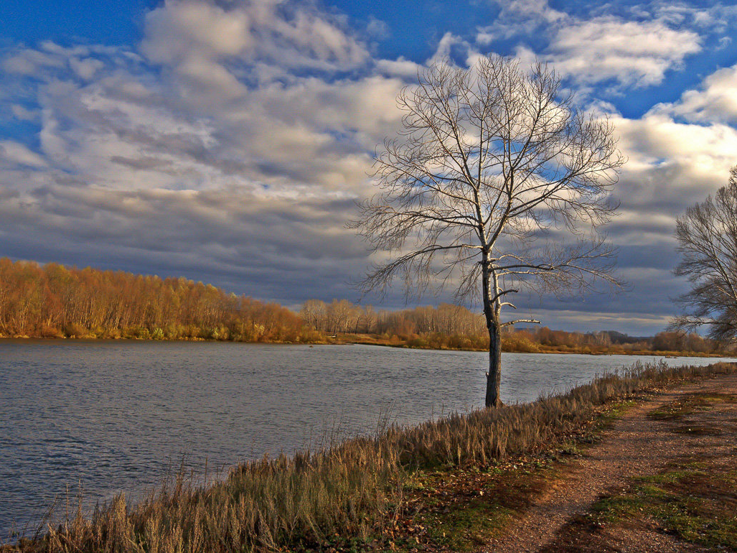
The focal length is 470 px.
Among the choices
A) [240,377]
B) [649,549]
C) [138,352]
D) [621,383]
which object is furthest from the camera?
[138,352]

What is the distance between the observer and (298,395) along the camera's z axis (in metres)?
25.2

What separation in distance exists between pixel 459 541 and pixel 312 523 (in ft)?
5.70

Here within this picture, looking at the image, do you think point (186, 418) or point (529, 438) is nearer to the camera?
point (529, 438)

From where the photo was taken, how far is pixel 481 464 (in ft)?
29.1

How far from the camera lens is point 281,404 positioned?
2184 centimetres

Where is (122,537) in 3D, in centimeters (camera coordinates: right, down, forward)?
(-297, 314, 563)

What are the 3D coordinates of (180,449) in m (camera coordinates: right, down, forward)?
(-5.49, 5.04, 13.68)

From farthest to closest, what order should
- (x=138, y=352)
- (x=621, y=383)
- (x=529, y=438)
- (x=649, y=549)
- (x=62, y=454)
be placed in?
1. (x=138, y=352)
2. (x=621, y=383)
3. (x=62, y=454)
4. (x=529, y=438)
5. (x=649, y=549)

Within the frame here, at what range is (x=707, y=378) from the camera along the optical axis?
28.3 metres

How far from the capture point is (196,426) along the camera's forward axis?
16881 millimetres

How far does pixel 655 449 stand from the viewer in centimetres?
996

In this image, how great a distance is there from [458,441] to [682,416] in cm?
812

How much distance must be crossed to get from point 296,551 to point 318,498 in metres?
0.75

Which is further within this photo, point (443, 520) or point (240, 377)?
point (240, 377)

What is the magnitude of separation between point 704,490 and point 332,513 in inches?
218

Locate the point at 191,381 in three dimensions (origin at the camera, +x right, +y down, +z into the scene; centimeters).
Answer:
(-1133, 675, 3009)

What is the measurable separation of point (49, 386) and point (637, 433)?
27.7 metres

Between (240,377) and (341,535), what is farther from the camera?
(240,377)

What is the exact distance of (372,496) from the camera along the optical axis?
6683 millimetres

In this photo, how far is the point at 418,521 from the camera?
244 inches

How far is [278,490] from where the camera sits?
7.06 m

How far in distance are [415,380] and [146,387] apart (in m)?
18.2
